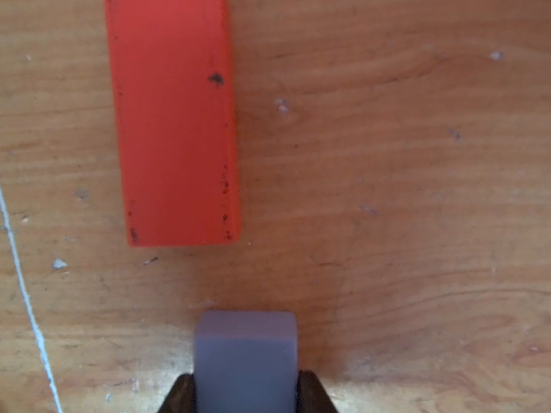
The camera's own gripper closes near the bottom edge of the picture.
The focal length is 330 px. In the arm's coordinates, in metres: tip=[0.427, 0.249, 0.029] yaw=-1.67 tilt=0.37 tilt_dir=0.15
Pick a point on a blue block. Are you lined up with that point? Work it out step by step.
Blue block: at (245, 339)
Going straight down, the gripper lands at: (249, 391)
Offset right in the picture ≈ -0.001 m
Offset up in the picture ≈ 0.017 m
Picture right, in the arm's axes = (cos(yaw), sin(yaw)) = (cos(-1.67), sin(-1.67)) = (-0.099, -0.995)
Picture up, in the arm's axes = (-sin(yaw), cos(yaw)) = (0.995, -0.099)
Move = offset right × picture right + offset up × picture up = -0.001 × (-0.099, -0.995) + 0.017 × (0.995, -0.099) = (0.017, -0.001) m
Goal = tip + move = (0.427, 0.249) + (0.017, -0.001) = (0.444, 0.248) m
Distance to move = √(0.017² + (-0.001)²) = 0.017 m
Lined up (within 0.02 m)? 0.017 < 0.02, so yes
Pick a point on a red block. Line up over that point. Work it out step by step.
Red block: at (175, 111)
Going straight down, the gripper lands at: (249, 391)
Offset right in the picture ≈ -0.019 m
Offset up in the picture ≈ 0.073 m
Picture right, in the arm's axes = (cos(yaw), sin(yaw)) = (cos(-1.67), sin(-1.67)) = (-0.099, -0.995)
Picture up, in the arm's axes = (-sin(yaw), cos(yaw)) = (0.995, -0.099)
Move = offset right × picture right + offset up × picture up = -0.019 × (-0.099, -0.995) + 0.073 × (0.995, -0.099) = (0.075, 0.012) m
Goal = tip + move = (0.427, 0.249) + (0.075, 0.012) = (0.502, 0.261) m
Distance to move = √(0.075² + 0.012²) = 0.076 m
Lined up already (within 0.02 m)? 0.076 ≥ 0.02, so no
